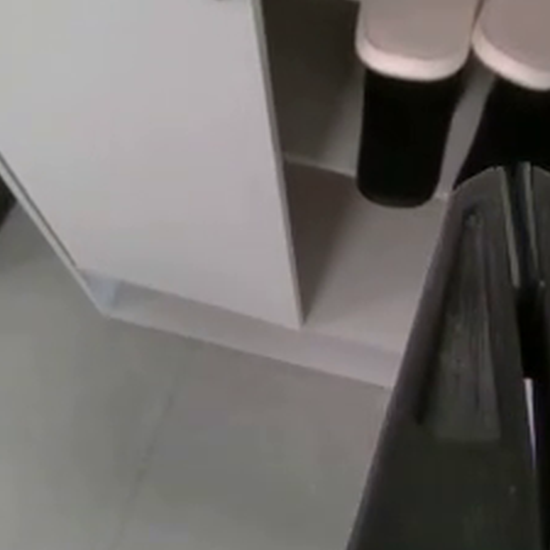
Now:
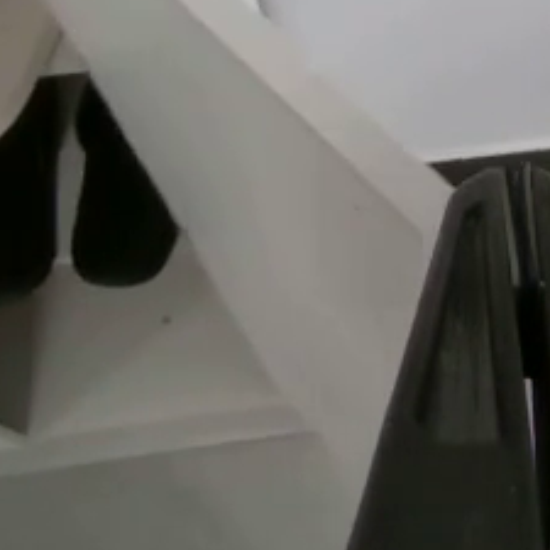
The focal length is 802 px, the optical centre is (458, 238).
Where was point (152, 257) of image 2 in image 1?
hidden
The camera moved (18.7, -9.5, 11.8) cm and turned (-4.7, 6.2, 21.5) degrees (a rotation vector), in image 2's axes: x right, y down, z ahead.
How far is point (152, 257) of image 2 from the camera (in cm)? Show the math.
Same point in image 1: hidden, so can't triangulate
Depth by eye ≈ 59.8 cm
